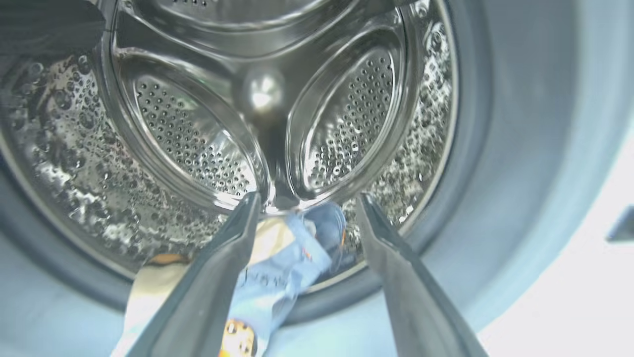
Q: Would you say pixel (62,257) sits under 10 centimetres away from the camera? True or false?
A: False
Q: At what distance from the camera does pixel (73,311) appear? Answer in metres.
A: Around 0.157 metres
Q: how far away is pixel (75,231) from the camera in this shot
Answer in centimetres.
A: Around 19.5 centimetres
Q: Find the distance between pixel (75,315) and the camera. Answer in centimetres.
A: Around 15.6 centimetres
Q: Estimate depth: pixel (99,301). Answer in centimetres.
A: Around 17.3 centimetres
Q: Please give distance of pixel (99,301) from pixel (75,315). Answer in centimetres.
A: Around 1.8 centimetres
